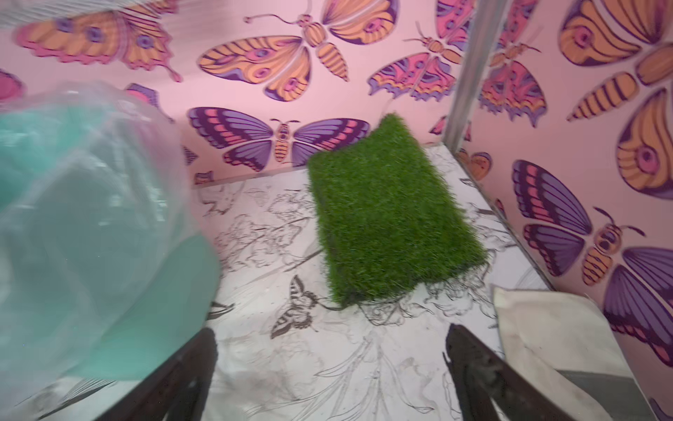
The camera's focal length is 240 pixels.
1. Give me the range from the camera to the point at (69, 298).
16.6 cm
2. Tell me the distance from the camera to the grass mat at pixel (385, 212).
40.4 cm
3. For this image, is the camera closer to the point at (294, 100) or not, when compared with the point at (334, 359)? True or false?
false
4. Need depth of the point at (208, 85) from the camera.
44.9 cm
